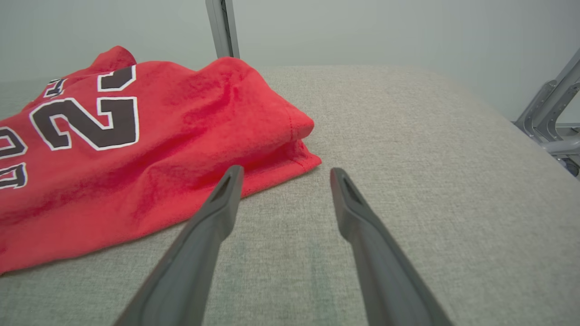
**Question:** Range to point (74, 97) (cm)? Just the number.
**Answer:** 16.5

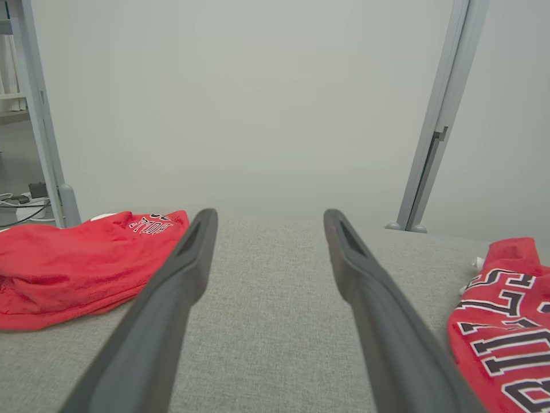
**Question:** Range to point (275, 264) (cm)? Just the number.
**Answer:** 34.3

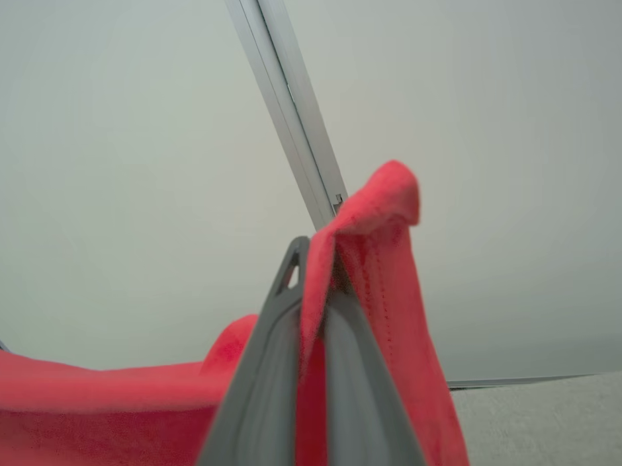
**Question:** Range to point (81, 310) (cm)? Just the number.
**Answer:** 71.7

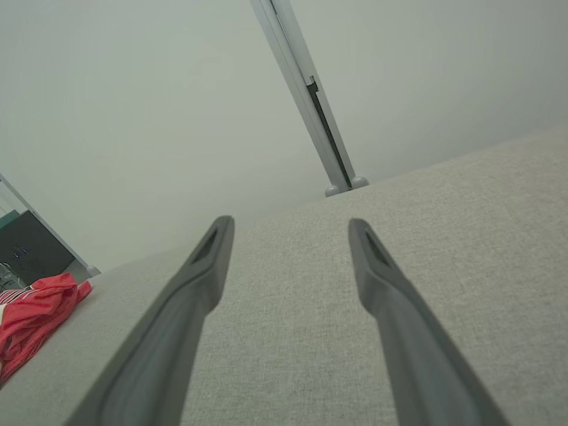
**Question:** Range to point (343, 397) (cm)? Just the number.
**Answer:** 18.6

